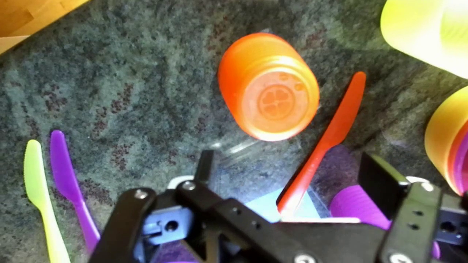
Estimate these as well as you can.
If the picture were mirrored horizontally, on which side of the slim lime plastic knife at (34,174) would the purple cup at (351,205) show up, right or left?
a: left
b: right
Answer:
a
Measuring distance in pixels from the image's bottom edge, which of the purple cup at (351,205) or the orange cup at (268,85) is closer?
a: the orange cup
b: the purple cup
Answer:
b
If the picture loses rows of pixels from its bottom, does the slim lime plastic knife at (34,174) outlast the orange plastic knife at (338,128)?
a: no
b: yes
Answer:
a
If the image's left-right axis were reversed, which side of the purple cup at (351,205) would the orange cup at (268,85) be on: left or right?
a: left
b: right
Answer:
b
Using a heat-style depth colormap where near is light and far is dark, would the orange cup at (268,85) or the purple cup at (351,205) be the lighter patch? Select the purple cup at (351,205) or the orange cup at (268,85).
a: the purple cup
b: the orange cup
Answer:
b
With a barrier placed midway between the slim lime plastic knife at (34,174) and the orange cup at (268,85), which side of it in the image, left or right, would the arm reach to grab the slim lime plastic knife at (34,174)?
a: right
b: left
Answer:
b
